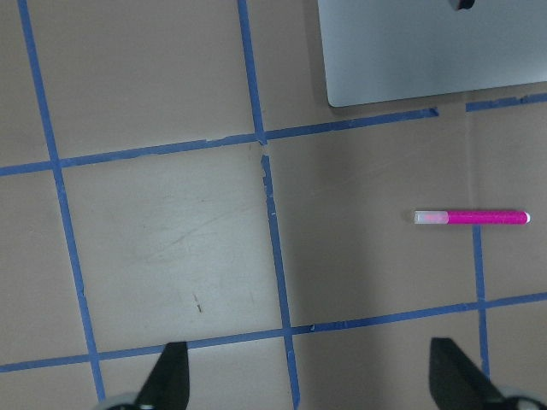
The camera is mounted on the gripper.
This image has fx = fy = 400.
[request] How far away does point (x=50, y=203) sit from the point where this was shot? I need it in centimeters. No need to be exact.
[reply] 46
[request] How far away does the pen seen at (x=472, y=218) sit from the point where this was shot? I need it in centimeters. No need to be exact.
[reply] 46
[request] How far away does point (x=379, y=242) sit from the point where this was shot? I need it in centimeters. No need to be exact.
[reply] 48
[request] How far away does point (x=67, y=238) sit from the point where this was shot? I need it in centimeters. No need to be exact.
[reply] 47
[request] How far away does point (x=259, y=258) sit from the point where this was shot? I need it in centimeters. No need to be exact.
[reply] 48
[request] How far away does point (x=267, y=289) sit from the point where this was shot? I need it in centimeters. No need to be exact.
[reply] 48
